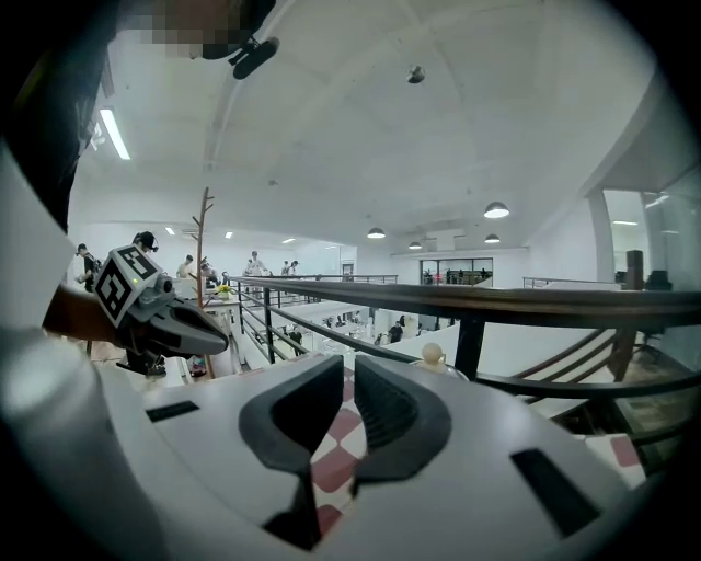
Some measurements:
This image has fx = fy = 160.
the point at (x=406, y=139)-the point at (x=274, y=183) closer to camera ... point at (x=406, y=139)
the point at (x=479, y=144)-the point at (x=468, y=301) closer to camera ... point at (x=468, y=301)
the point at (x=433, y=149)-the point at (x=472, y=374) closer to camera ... point at (x=472, y=374)
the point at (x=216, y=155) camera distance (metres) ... 2.37
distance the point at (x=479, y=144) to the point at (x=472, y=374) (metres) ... 3.87
